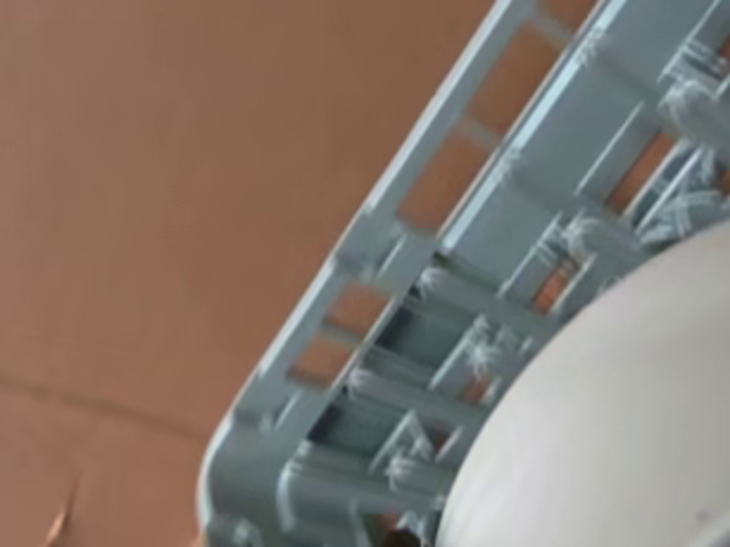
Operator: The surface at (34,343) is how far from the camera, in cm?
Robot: 44.3cm
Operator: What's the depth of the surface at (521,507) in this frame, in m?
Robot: 0.069m
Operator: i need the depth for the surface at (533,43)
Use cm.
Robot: 32.3cm
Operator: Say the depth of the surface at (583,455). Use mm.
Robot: 67mm
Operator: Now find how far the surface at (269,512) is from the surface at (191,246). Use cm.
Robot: 15.3cm
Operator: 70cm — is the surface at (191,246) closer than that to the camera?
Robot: yes
